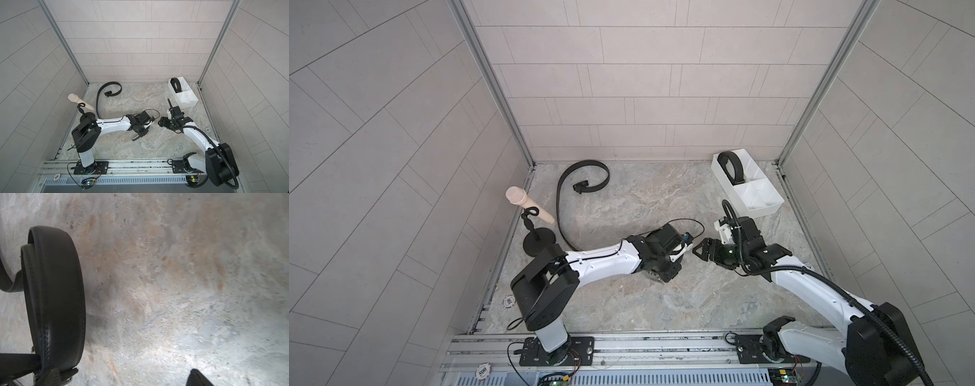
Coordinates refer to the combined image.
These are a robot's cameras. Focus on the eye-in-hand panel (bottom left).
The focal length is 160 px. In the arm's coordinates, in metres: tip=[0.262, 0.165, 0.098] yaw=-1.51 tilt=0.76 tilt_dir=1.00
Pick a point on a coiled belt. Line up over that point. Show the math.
Coiled belt: at (57, 292)
Going straight down, the gripper lands at: (178, 331)
Offset right in the image: about -0.082 m
Offset up in the image: about 0.039 m
Image right, in the arm's axes = (cos(yaw), sin(yaw)) = (cos(-1.51), sin(-1.51)) = (0.061, -0.998)
Image up, in the arm's axes = (-sin(yaw), cos(yaw)) = (0.998, 0.061)
Move = offset right * image right + offset up * image up = -0.082 * (0.061, -0.998) + 0.039 * (0.998, 0.061) = (0.034, 0.084) m
New position = tip + move = (0.262, 0.165) + (0.034, 0.084) = (0.296, 0.249) m
Distance to move = sqrt(0.034^2 + 0.084^2) = 0.091 m
Already lined up (within 0.02 m)? 0.091 >= 0.02, so no
